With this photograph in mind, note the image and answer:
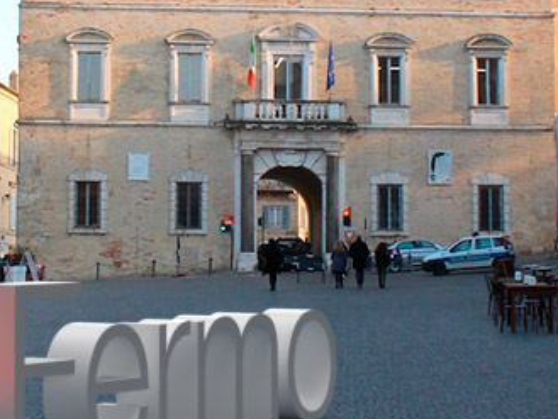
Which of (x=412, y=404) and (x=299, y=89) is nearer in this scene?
(x=412, y=404)

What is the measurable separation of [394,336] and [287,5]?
1199 inches

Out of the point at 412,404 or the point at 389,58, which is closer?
the point at 412,404

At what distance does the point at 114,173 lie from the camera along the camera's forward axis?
154 feet

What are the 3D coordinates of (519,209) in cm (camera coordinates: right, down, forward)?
(848, -2, 4851)

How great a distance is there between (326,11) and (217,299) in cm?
2071

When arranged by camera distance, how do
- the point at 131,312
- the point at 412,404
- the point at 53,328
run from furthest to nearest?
1. the point at 131,312
2. the point at 53,328
3. the point at 412,404

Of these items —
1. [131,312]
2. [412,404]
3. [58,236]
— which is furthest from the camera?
[58,236]

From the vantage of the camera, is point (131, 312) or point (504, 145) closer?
point (131, 312)

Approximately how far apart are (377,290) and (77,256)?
1631 centimetres

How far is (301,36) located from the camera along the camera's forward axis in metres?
48.0

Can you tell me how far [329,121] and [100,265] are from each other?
950 cm

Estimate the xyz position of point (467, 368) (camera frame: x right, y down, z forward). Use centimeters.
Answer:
(200, 171, 1470)

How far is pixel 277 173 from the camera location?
51.9 metres

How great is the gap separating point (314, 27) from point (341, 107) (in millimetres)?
3143

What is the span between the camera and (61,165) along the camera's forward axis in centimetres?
4657

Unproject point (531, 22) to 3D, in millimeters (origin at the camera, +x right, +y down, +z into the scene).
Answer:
(9044, -6741, 49015)

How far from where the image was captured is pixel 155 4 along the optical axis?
47.2m

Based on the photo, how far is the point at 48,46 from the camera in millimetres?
46561

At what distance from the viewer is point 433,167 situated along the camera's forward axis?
158ft

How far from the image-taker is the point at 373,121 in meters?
48.2

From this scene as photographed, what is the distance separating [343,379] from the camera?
44.6ft

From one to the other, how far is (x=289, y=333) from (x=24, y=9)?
37.8m
